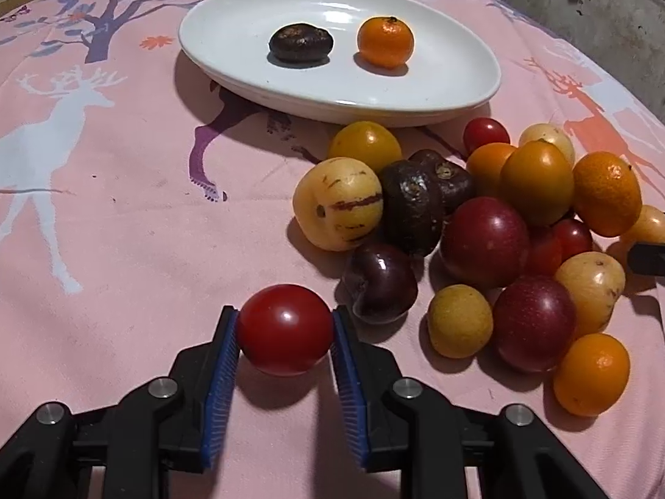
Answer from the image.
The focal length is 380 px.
<question>Cropping in from just one edge, from which edge, bottom or top, would the orange mandarin located at 384,41 survive longer than the red tomato located at 284,328?</question>
<answer>bottom</answer>
<question>With y pointing up, when moving the mouse from the orange mandarin located at 384,41 to the red tomato located at 284,328, is the vertical offset positive or negative?</question>
<answer>negative</answer>
<question>If a sideways scanning beam hits the orange mandarin located at 384,41 after the red tomato located at 284,328, is it travelling toward the left or right?</question>
<answer>right</answer>
<question>If something moved straight from the lens to each object at the same pace, which trip, to the dark fruit located at 302,43 or the red tomato located at 284,328, would be quicker?</question>
<answer>the red tomato</answer>
<question>If the white oval plate located at 448,80 were pushed sideways toward the image's nearest edge, would it go right or left?</question>
<answer>right</answer>
<question>To move the white oval plate located at 448,80 off the picture by the shortest route, should it be slid left or right?</question>
<answer>right</answer>
